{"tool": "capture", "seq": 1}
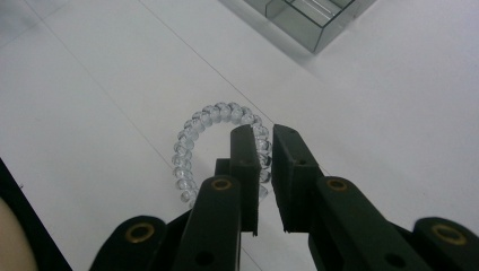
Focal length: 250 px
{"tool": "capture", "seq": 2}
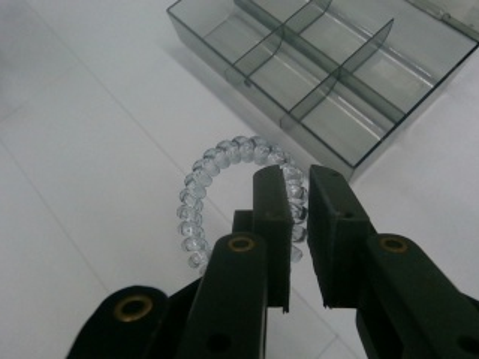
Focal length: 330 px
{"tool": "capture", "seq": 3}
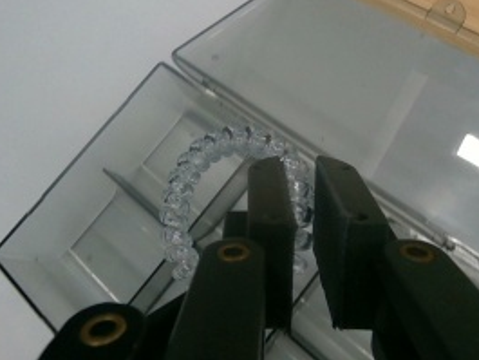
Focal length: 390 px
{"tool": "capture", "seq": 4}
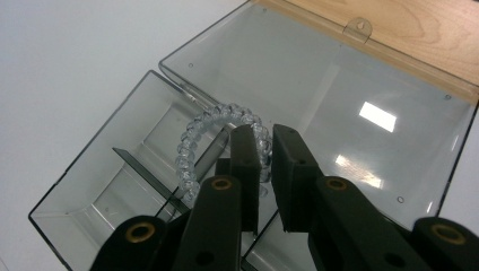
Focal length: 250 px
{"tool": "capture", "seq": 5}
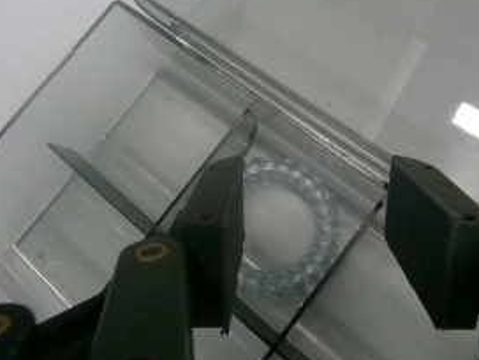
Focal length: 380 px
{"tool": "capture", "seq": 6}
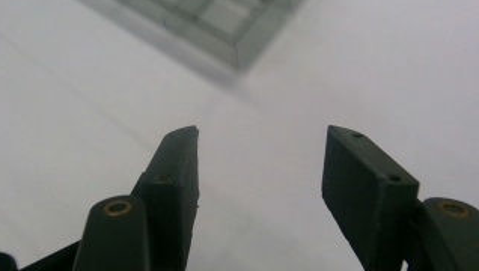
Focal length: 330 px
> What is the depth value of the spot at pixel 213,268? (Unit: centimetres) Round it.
18
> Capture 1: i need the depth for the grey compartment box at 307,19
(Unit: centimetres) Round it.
20
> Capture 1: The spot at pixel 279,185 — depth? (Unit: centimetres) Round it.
9
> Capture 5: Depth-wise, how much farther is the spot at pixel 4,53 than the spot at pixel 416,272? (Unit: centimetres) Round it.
13
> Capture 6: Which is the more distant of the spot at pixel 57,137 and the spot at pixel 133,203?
spot at pixel 57,137
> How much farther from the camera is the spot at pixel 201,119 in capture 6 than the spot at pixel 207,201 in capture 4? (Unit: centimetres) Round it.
15
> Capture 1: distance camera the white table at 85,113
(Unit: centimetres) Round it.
23
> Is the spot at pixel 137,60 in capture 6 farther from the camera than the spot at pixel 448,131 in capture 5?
Yes
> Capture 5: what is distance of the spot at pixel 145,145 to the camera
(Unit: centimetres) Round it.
18
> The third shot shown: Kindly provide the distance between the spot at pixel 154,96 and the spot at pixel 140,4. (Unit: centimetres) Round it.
10
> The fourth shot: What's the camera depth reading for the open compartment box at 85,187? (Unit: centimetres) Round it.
18
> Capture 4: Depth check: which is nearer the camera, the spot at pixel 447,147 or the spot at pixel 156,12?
spot at pixel 447,147
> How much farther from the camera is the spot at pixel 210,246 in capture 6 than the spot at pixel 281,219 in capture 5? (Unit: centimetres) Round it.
3
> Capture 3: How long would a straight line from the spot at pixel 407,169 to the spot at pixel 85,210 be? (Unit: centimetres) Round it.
17
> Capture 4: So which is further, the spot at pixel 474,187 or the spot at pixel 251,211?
spot at pixel 474,187
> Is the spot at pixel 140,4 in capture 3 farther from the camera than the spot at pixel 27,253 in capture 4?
Yes
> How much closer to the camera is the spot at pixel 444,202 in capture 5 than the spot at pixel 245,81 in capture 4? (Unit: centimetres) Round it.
12
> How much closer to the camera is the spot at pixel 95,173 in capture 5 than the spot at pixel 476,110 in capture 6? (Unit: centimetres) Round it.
3
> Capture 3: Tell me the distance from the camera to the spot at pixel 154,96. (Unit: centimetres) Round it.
20
